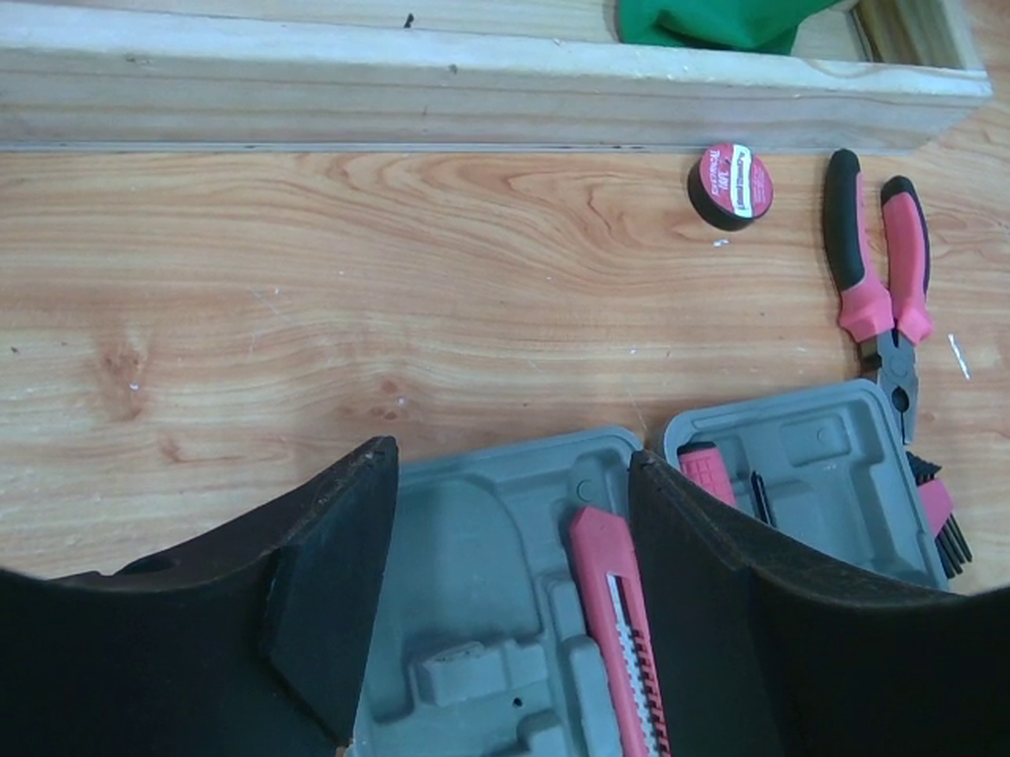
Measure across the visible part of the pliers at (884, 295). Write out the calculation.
Real size ~ 4.6 cm
Edges: (841, 302), (927, 289)
Size in pixels = sqrt((927 - 841)**2 + (302 - 289)**2) = 87 px
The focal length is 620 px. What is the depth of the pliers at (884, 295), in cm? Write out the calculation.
Depth = focal length * real size / size in pixels = 620 * 4.6 / 87 = 32.8 cm
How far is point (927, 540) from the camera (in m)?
0.27
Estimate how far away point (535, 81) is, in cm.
23.7
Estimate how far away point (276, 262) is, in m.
0.24
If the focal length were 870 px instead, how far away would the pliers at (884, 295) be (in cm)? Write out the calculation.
Depth = focal length * real size / size in pixels = 870 * 4.6 / 87 = 46.0 cm
